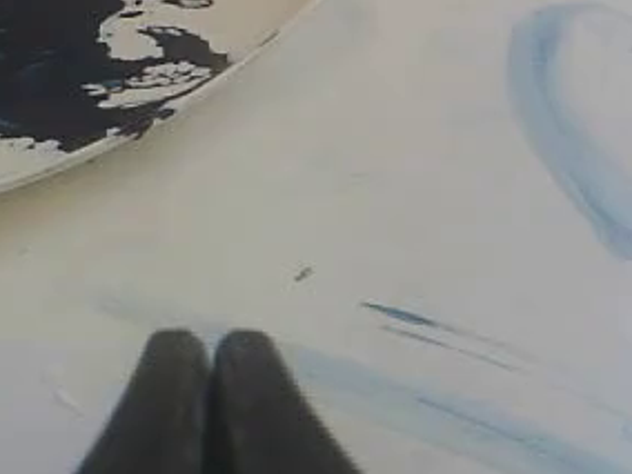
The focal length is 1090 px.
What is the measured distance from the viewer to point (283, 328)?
333 millimetres

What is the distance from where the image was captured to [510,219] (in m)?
0.368

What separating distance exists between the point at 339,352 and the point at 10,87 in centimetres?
18.5

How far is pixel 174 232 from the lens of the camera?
366 mm

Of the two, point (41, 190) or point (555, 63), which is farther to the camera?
point (555, 63)

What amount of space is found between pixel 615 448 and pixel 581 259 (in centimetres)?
7.0

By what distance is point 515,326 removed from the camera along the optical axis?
333 mm

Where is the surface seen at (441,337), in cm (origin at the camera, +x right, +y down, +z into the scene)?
(3.6, 2.9, 33.0)

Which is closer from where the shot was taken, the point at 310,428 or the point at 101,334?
the point at 310,428

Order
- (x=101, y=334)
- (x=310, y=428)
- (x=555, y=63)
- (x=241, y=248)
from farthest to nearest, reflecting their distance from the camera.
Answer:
1. (x=555, y=63)
2. (x=241, y=248)
3. (x=101, y=334)
4. (x=310, y=428)

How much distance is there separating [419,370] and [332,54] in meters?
0.167

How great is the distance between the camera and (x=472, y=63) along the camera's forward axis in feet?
1.433

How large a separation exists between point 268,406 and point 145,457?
0.045 ft

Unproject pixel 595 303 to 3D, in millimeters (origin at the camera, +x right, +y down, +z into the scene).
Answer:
(81, 19, 340)

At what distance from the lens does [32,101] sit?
0.415 metres

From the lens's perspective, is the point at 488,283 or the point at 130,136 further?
the point at 130,136

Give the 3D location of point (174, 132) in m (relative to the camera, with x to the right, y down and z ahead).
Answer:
(-0.053, -0.039, 0.407)

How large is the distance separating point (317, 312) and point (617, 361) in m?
0.084

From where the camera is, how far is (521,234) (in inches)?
14.26

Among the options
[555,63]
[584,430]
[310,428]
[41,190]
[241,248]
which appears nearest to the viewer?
[310,428]

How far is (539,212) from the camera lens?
0.370 metres

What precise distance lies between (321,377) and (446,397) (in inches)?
1.35

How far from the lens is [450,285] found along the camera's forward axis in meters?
0.346
